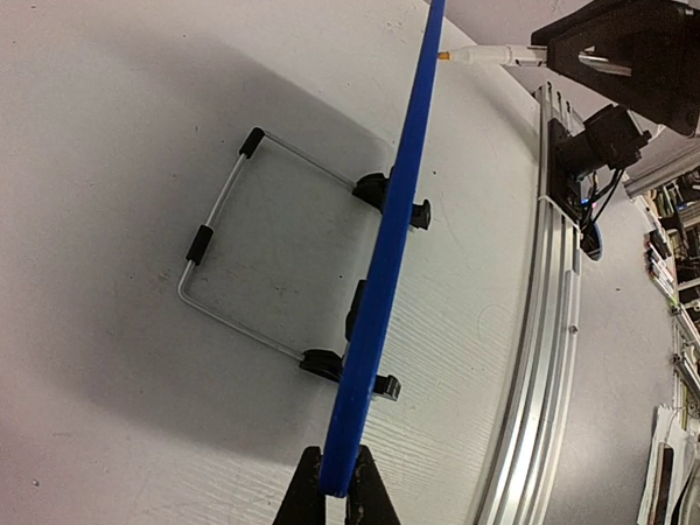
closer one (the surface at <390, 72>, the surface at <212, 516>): the surface at <212, 516>
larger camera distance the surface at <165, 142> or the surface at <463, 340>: the surface at <463, 340>
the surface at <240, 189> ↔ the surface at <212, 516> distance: 9.1 inches
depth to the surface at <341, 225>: 12.7 inches
